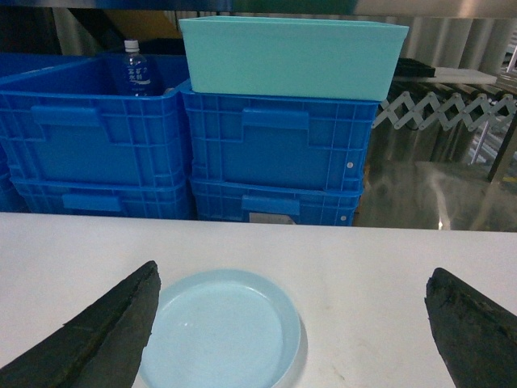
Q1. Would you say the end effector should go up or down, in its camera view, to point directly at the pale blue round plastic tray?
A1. Down.

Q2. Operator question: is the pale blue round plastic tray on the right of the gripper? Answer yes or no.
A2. No.

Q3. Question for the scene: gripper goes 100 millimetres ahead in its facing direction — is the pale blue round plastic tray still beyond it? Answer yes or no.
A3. Yes.

